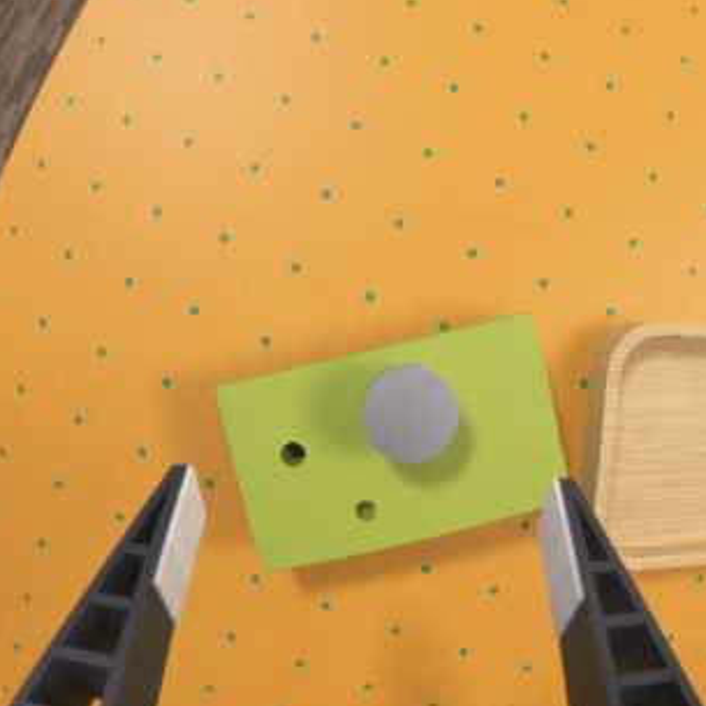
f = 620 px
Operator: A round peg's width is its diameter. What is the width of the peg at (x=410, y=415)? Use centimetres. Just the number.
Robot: 3.1
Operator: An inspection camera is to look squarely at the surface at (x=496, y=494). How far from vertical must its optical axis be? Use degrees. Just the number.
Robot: 0
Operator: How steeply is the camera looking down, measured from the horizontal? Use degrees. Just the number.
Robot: 88
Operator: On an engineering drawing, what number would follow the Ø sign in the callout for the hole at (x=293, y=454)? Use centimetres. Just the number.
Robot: 0.9
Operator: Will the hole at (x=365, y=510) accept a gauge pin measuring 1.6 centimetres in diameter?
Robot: No
